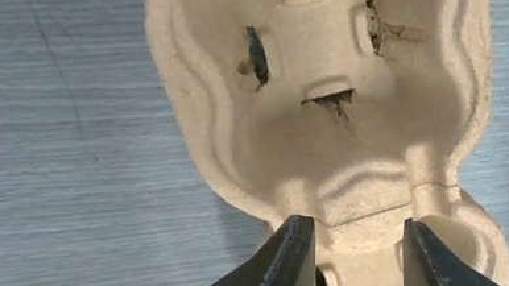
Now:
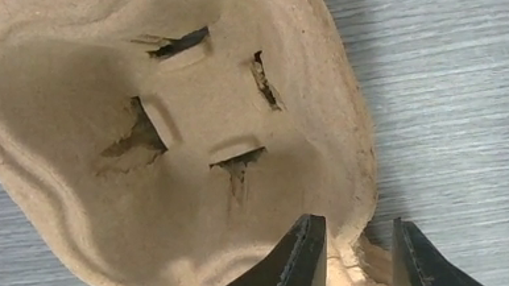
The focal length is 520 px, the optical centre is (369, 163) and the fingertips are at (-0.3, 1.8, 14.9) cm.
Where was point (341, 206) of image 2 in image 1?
[457, 128]
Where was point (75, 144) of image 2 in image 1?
[225, 53]
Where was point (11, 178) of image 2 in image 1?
[178, 73]
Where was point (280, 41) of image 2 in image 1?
out of view
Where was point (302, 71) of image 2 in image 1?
[458, 3]
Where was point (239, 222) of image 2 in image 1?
[356, 142]
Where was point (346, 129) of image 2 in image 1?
[481, 57]
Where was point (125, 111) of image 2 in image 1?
[245, 37]
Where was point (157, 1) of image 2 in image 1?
out of view
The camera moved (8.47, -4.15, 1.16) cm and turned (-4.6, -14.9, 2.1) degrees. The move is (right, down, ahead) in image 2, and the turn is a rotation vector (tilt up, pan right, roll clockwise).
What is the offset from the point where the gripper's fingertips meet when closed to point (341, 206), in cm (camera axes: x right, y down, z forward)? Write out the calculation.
Same point in image 1: (457, 128)
Lens distortion: small
Corrected for the turn = (457, 128) rotated by (4.6, 14.9, -2.1) degrees = (605, 75)
Disparity in x = 605 - 341 = 264 px
Pixels from centre = 605 - 369 = 236 px
Depth = (focal length * move right - pixels from centre * move ahead) / disparity = (520 * 8.47 - 236 * 1.16) / 264 = (4404.4 - 273.76) / 264 = 4130.64 / 264 = 15.6 cm
Right of the camera = (x - centre x) * depth / focal length = (341 - 369) * 15.6 / 520 = -0.8 cm
Down from the camera = (y - centre y) * depth / focal length = (206 - 163) * 15.6 / 520 = 1.3 cm
Offset = (right, down, depth) - fingertips = (-0.8, 1.3, 15.6) - (-0.3, 1.8, 14.9) = (-0.5, -0.5, 0.7) cm
If I closed now, would that point be between the fingertips? maybe
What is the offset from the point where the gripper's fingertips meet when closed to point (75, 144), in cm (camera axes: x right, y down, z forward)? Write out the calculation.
Same point in image 1: (225, 53)
Lens distortion: small
Corrected for the turn = (225, 53) rotated by (4.6, 14.9, -2.1) degrees = (358, 16)
Disparity in x = 358 - 75 = 283 px
Pixels from centre = 358 - 369 = -11 px
Depth = (focal length * move right - pixels from centre * move ahead) / disparity = (520 * 8.47 - (-11) * 1.16) / 283 = (4404.4 - (-12.76)) / 283 = 4417.16 / 283 = 15.6 cm
Right of the camera = (x - centre x) * depth / focal length = (75 - 369) * 15.6 / 520 = -8.8 cm
Down from the camera = (y - centre y) * depth / focal length = (144 - 163) * 15.6 / 520 = -0.6 cm
Offset = (right, down, depth) - fingertips = (-8.8, -0.6, 15.6) - (-0.3, 1.8, 14.9) = (-8.5, -2.4, 0.7) cm
If I closed now, would that point be between the fingertips? no
